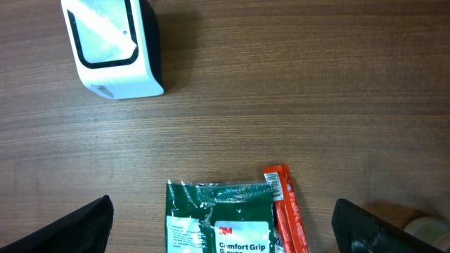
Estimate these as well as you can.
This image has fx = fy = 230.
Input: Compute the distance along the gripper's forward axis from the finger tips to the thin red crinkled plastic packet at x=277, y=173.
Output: 15.1 centimeters
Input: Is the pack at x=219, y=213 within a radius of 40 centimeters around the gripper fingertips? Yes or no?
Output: yes
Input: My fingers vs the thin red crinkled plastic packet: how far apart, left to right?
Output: right 6.3 centimeters
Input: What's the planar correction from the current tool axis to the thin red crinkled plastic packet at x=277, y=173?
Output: right 6.3 centimeters and down 9.2 centimeters
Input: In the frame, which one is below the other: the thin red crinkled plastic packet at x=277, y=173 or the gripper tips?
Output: the gripper tips
